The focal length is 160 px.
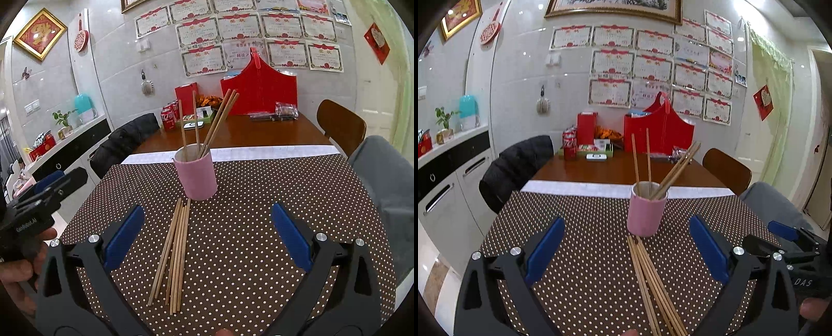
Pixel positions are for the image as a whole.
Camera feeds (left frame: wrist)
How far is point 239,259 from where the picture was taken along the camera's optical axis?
225 mm

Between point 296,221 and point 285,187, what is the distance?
0.289 m

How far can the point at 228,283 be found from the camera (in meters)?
0.192

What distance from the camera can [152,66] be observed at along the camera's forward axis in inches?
37.43

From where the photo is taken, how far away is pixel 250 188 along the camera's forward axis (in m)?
0.363

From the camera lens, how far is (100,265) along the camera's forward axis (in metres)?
0.045

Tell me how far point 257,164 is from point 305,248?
38.7 cm

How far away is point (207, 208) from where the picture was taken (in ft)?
1.115

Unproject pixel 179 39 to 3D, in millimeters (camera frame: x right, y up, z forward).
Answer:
(-184, 783, 817)

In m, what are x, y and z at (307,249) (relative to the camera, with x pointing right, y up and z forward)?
(0.049, -0.045, 0.059)

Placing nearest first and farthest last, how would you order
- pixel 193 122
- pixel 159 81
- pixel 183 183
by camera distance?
pixel 183 183 < pixel 193 122 < pixel 159 81

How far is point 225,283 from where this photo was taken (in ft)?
0.633

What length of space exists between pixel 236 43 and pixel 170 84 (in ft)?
1.730

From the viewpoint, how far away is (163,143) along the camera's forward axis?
700 mm

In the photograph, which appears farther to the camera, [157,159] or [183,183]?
[157,159]

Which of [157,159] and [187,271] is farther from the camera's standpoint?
[157,159]

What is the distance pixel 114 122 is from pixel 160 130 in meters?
0.767
